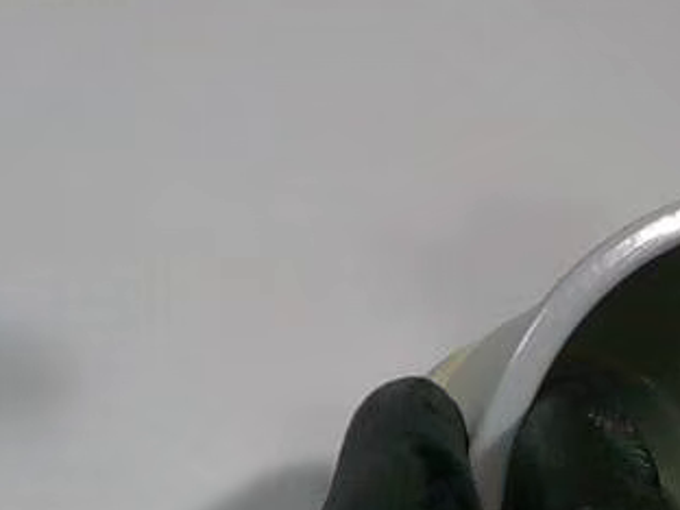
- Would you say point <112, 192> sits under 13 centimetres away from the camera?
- nope
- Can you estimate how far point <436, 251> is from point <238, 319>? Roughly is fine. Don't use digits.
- six centimetres
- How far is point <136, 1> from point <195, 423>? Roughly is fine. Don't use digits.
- twelve centimetres
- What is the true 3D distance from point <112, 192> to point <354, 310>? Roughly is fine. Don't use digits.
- seven centimetres
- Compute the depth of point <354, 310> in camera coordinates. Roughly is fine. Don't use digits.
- twenty-three centimetres
